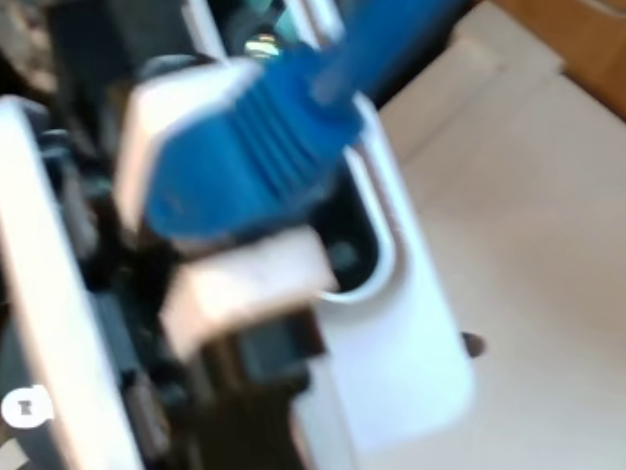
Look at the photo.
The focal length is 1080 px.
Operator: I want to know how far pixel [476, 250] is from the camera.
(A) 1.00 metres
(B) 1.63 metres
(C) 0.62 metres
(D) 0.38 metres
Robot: (B)
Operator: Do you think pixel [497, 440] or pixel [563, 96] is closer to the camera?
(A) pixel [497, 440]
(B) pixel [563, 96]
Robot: (A)
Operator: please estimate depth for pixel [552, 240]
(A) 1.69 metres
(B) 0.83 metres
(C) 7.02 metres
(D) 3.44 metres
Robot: (A)
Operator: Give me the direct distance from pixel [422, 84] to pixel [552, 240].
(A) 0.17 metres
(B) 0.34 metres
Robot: (B)
